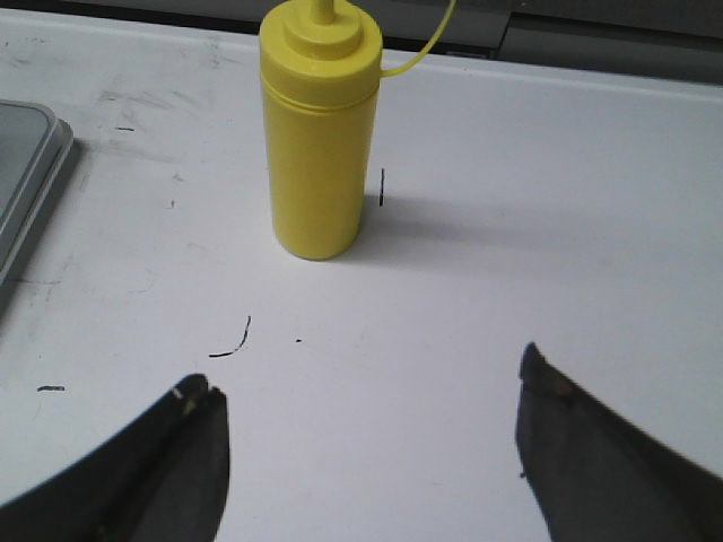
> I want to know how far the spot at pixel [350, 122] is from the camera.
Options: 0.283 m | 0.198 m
0.283 m
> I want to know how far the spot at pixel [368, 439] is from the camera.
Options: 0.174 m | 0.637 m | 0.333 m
0.333 m
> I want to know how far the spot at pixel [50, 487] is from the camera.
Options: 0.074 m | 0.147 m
0.074 m
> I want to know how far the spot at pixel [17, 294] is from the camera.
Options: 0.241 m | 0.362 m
0.362 m
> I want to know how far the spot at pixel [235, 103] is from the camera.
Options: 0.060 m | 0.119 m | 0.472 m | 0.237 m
0.472 m
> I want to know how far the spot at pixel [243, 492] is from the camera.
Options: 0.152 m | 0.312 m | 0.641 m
0.312 m
